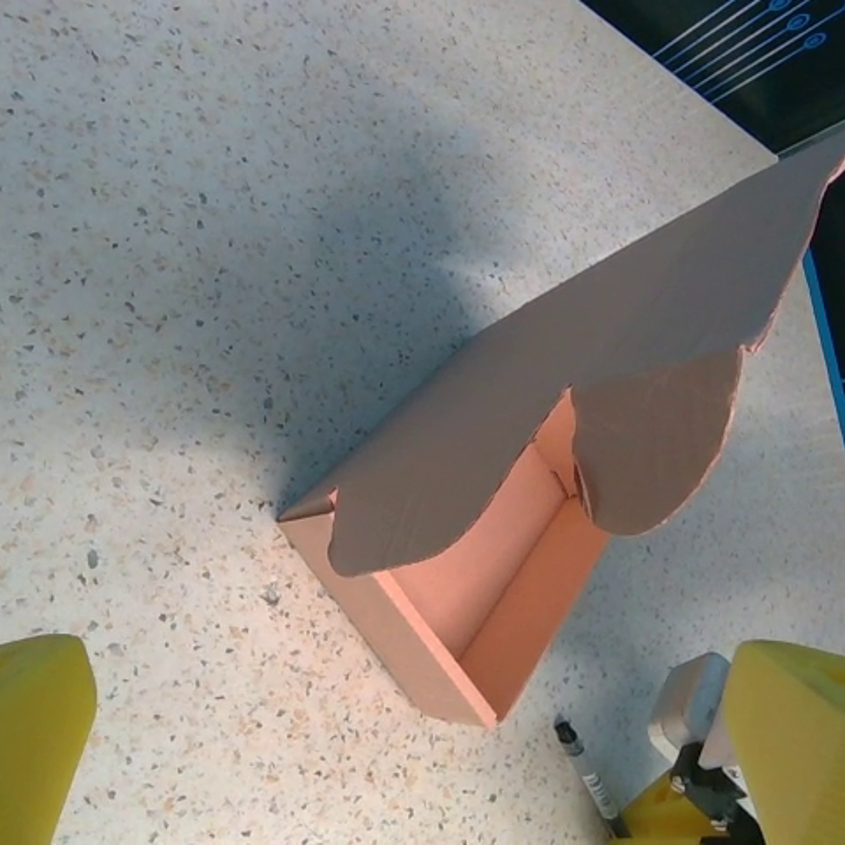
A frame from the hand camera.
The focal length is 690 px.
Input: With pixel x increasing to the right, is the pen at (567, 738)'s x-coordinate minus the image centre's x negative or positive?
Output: positive
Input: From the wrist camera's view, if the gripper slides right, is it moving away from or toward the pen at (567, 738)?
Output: toward
